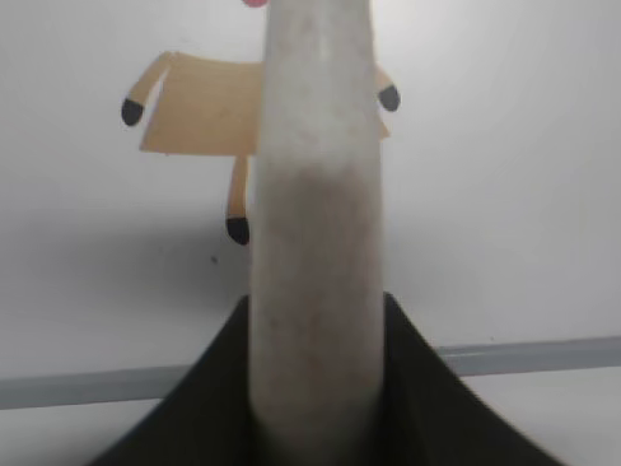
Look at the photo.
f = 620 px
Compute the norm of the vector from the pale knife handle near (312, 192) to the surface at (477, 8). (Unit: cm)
approx. 9.3cm
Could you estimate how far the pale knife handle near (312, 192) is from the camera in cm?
approx. 7.8cm
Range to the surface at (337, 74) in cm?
approx. 8.0cm
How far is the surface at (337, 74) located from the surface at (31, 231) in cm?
approx. 10.8cm
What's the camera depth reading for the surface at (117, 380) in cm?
approx. 16.3cm
